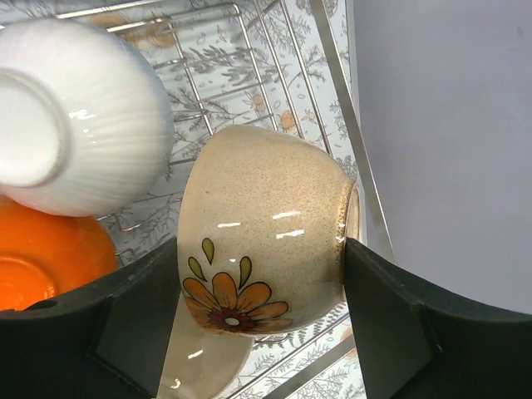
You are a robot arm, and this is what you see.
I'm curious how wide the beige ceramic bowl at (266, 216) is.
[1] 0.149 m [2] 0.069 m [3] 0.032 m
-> 2
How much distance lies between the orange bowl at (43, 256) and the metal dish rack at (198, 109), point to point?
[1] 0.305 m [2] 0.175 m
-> 2
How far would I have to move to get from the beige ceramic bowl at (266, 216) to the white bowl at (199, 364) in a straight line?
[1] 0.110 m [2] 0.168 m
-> 1
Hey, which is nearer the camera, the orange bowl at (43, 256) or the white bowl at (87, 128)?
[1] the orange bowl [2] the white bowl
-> 2
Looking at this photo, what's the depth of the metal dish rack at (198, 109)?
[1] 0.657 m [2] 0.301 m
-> 2
